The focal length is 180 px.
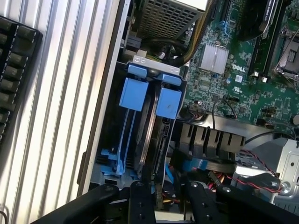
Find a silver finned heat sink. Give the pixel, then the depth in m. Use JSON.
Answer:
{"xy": [215, 58], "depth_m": 0.311}

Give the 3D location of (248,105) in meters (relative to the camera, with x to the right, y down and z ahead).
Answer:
(0.186, -0.017, 0.342)

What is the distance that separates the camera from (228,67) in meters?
0.327

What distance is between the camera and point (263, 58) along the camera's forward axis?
0.310m

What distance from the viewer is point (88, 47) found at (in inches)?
12.02

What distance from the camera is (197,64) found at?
1.038ft

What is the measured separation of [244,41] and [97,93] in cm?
27.8

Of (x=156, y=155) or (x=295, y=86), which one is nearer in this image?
(x=156, y=155)

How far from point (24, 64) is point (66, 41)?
2.88 inches

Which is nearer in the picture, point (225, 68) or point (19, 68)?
point (19, 68)

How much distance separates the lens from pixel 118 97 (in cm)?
17.6

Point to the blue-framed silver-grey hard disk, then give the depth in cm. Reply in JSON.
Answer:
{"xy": [160, 140], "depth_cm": 18.0}

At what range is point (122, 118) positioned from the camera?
198mm

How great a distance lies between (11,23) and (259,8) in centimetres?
35.3

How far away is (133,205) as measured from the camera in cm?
8.4

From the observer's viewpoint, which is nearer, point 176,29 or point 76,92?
point 176,29

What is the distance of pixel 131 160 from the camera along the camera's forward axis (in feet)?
0.716

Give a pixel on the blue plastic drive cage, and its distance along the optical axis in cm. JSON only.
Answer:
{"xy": [110, 165], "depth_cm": 20.5}

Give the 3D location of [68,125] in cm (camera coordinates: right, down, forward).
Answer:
(-13.9, 2.0, 31.5)

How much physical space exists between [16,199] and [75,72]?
0.242m
